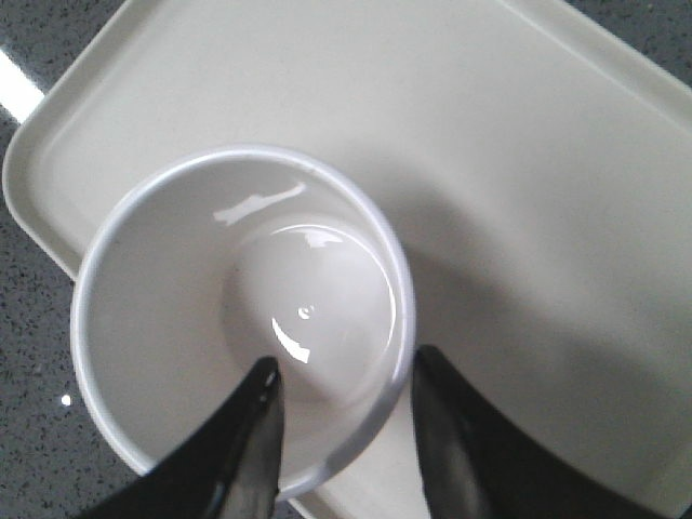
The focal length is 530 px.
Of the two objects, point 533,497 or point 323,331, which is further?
point 323,331

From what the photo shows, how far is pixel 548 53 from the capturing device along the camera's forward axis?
0.734ft

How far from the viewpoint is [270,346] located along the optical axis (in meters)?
0.23

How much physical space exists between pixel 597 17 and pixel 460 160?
8.2 centimetres

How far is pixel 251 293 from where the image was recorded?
0.23 m

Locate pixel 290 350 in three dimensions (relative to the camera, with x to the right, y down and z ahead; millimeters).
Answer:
(-22, 44, 227)

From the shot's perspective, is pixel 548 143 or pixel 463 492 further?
pixel 548 143

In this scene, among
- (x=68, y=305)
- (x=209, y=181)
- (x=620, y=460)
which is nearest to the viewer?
(x=209, y=181)

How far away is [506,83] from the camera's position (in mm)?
225

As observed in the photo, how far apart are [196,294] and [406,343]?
104 millimetres

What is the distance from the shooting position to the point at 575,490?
64 millimetres

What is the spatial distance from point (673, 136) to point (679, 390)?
0.323 feet

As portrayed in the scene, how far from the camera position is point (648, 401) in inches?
8.02

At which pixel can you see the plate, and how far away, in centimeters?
(519,195), 22.0 centimeters

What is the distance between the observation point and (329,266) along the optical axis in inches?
9.00

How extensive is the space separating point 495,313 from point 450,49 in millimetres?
114

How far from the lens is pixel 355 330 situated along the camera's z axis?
0.736ft

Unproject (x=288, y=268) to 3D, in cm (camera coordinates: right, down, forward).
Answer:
(-2.4, 0.9, 23.1)
